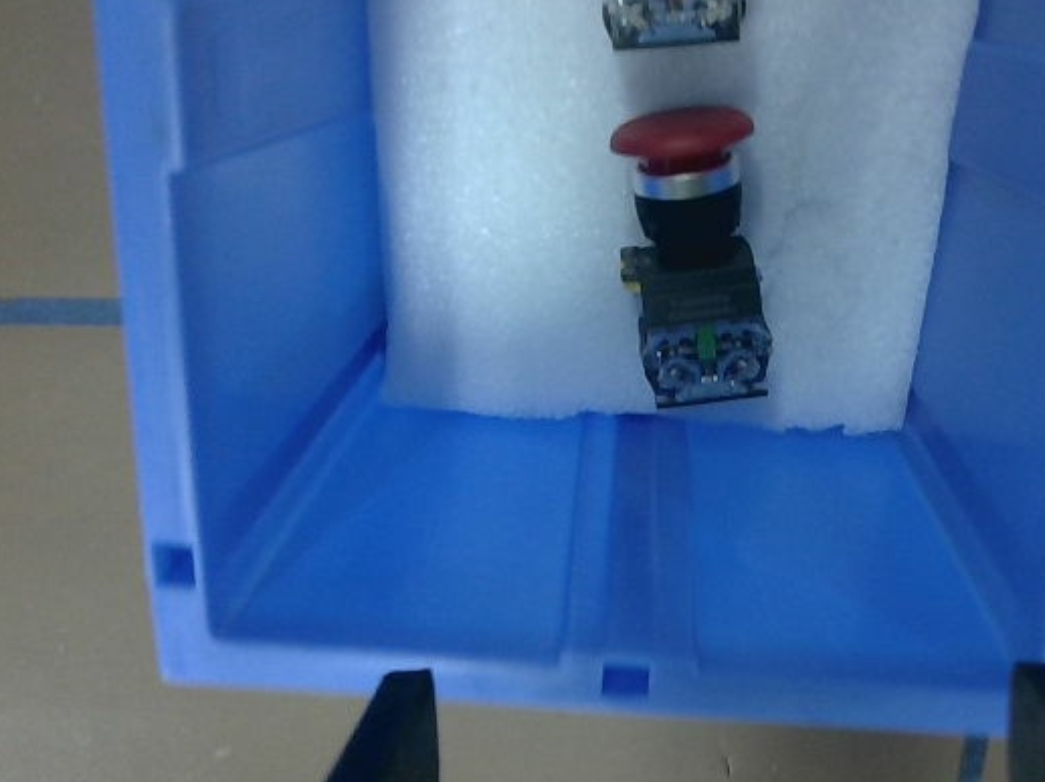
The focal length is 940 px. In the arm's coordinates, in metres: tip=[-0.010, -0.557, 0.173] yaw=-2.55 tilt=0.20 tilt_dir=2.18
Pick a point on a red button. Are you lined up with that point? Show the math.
Red button: pixel (674, 142)
Spot straight below the gripper: (677, 362)
Gap right in the picture ≈ -0.002 m
Gap up in the picture ≈ 0.081 m
Picture right, in the arm's axes = (cos(yaw), sin(yaw)) = (cos(-2.55), sin(-2.55)) = (-0.830, -0.558)
Picture up, in the arm's axes = (-sin(yaw), cos(yaw)) = (0.558, -0.830)
Move = gap right × picture right + gap up × picture up = -0.002 × (-0.830, -0.558) + 0.081 × (0.558, -0.830) = (0.047, -0.066) m
New position = tip + move = (-0.010, -0.557) + (0.047, -0.066) = (0.037, -0.623) m
Distance to move = √(0.047² + (-0.066)²) = 0.081 m
Lined up (within 0.02 m)? 0.081 ≥ 0.02, so no
